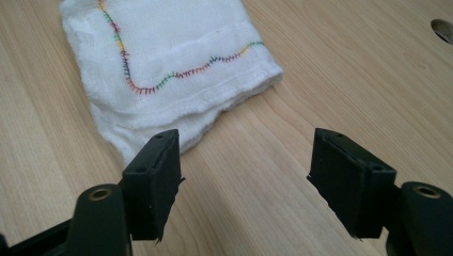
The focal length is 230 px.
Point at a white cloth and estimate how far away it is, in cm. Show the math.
Location: (175, 61)
Edge pixels: (85, 88), (256, 32)
Apparent size = sqrt((256 - 85)^2 + (88 - 32)^2) = 180 px
Real size: about 12.6 cm
Depth = focal length * real size / apparent size = 230 * 12.6 / 180 = 16.1 cm
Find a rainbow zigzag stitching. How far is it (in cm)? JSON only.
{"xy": [175, 75], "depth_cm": 15.6}
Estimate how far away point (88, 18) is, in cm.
16.4
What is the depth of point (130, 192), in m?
0.067
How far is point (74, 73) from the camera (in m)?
0.167
